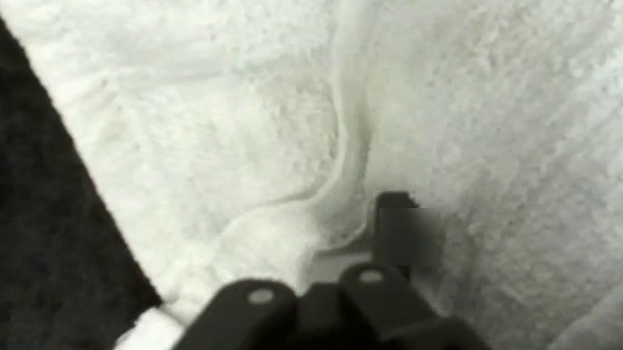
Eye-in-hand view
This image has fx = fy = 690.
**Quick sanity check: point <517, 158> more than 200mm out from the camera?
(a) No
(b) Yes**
a

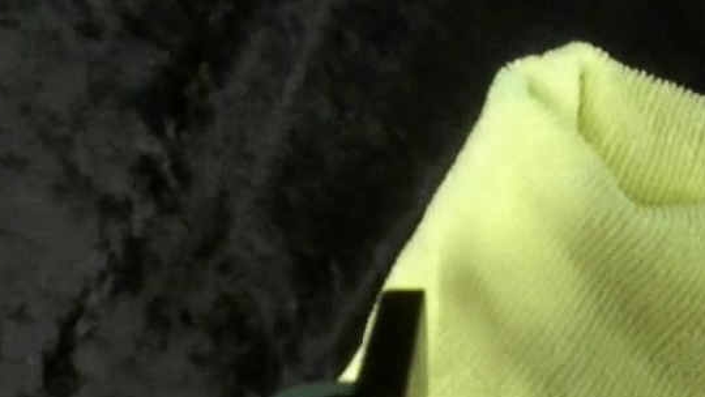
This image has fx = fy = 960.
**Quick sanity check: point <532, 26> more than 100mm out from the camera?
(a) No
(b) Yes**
b

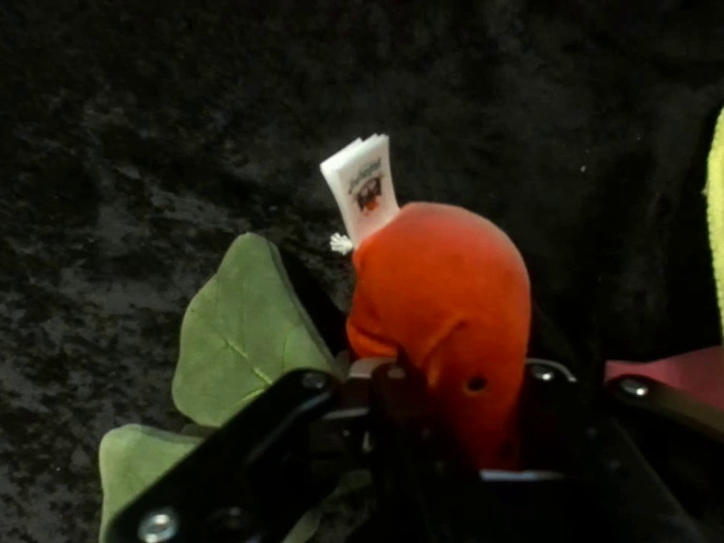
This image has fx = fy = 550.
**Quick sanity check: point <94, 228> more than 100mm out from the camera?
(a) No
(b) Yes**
b

